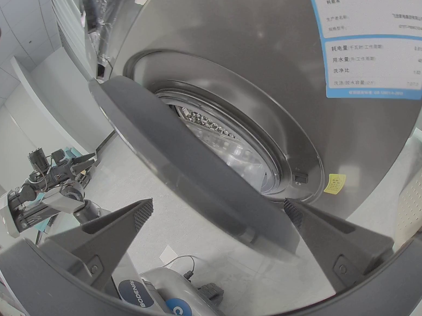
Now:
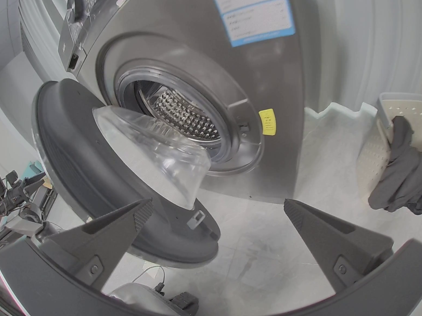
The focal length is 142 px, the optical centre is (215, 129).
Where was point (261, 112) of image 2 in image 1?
[331, 174]
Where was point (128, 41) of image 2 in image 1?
[157, 57]
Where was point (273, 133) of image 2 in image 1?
[335, 193]
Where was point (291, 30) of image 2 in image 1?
[419, 94]
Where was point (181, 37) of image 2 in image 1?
[239, 64]
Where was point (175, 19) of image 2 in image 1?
[231, 33]
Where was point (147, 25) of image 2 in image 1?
[183, 40]
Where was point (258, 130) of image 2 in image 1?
[318, 185]
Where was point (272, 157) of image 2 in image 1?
[324, 207]
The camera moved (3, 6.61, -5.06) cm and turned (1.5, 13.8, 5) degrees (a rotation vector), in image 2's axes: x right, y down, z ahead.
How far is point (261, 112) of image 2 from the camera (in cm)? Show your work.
In image 1: (331, 174)
Lens distortion: too large to triangulate
Depth ≈ 19.6 cm
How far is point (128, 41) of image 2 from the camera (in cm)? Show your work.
In image 1: (157, 57)
Lens distortion: too large to triangulate
Depth ≈ 17.5 cm
